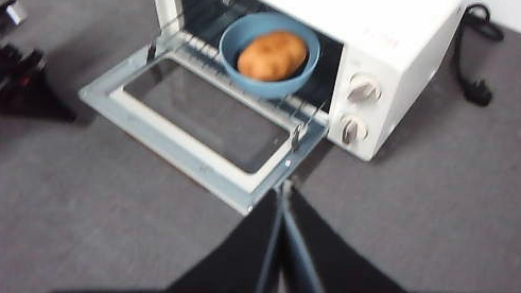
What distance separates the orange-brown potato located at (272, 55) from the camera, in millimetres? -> approx. 552 millimetres
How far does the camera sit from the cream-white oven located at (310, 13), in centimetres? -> approx. 50.9 centimetres
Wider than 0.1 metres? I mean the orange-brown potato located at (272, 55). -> no
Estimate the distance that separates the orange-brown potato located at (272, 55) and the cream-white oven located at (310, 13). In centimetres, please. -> approx. 7.2 centimetres
